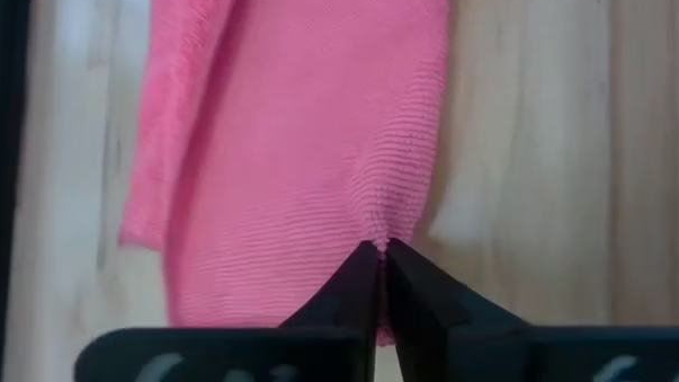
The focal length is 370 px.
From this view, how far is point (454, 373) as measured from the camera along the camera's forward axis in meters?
0.05

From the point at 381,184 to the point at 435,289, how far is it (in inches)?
1.89

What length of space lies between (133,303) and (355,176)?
13.7cm

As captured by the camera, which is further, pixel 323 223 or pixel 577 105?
pixel 323 223

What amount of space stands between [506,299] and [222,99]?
0.13 metres

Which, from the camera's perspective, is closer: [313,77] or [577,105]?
[577,105]

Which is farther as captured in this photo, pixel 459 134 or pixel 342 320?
pixel 459 134

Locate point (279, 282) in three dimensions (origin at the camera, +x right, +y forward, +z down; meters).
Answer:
(-0.022, 0.137, 0.034)

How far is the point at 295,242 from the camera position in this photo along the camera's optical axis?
5.27 inches

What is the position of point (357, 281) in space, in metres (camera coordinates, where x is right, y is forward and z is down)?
(0.004, 0.077, 0.019)

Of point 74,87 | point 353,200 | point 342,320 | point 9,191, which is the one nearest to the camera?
point 342,320

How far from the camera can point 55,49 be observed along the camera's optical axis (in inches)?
9.03

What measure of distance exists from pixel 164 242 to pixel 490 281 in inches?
5.43

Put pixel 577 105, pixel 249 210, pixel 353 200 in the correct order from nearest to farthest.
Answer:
pixel 577 105 < pixel 353 200 < pixel 249 210

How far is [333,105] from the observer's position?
13.2 cm

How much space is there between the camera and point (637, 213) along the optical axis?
0.298 ft

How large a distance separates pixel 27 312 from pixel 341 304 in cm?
25.9

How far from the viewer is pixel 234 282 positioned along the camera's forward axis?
0.15 metres

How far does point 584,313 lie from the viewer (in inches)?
3.73

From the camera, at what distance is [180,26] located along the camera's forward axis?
16.3 cm

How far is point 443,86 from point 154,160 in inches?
5.25

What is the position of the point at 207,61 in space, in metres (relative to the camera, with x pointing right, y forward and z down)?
(-0.057, 0.160, -0.057)

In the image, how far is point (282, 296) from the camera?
0.446 ft
